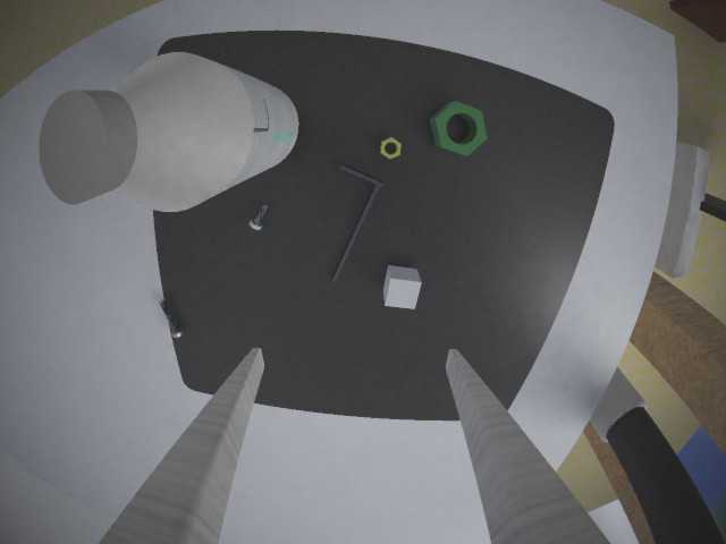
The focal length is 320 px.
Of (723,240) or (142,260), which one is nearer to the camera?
(142,260)

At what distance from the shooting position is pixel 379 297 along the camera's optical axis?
25.7 centimetres

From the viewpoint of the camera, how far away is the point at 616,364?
303 millimetres

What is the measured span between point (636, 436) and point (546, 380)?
0.195 meters

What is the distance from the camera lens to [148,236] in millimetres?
232

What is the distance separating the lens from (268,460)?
364 millimetres

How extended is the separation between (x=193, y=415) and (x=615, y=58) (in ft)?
1.852

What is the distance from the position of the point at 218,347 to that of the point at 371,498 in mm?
338

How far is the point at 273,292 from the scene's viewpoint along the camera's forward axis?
25.5 cm

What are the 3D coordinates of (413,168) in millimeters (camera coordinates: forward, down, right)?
(214, -72, 35)

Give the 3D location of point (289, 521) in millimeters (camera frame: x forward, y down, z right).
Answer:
(465, 465, -136)

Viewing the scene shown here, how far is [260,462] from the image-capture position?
0.367 m

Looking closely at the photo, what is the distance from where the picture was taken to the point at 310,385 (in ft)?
0.980

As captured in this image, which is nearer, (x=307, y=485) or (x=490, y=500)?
(x=490, y=500)

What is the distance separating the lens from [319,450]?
1.145ft

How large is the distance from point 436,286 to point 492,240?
5.8cm

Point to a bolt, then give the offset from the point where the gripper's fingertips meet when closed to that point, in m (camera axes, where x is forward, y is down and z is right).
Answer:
(260,215), offset (0.120, -0.068, -0.071)

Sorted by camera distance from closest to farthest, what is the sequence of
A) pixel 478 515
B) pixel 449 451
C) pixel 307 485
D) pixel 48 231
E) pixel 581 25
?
pixel 581 25, pixel 48 231, pixel 449 451, pixel 307 485, pixel 478 515

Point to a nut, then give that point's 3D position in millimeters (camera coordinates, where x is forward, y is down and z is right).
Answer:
(397, 147), at (201, -82, 23)

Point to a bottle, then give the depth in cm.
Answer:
(166, 134), 7.6 cm

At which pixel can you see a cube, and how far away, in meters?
(402, 287), 0.227 meters
